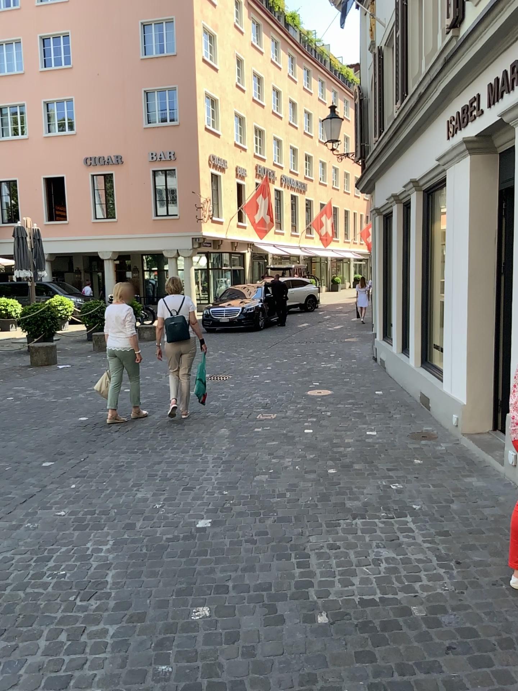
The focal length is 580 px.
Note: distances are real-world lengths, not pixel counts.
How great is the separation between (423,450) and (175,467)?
2.13 m

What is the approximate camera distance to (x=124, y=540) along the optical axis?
3564 mm

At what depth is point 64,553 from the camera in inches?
135

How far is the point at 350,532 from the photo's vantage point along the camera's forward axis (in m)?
3.51

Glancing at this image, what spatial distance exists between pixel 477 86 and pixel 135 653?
4.76 m

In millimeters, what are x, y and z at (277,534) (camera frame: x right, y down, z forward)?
(109, 1166, 3518)

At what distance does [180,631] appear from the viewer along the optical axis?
103 inches

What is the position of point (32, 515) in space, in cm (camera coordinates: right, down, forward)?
(-158, 120, 400)

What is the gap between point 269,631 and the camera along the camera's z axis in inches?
101

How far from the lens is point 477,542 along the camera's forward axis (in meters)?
3.30

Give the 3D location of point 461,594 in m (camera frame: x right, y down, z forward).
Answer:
(0.97, 1.21, 2.78)

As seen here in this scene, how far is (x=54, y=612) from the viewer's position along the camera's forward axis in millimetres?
2801

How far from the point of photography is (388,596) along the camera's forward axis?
2.79 meters

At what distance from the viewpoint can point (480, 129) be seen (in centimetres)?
450
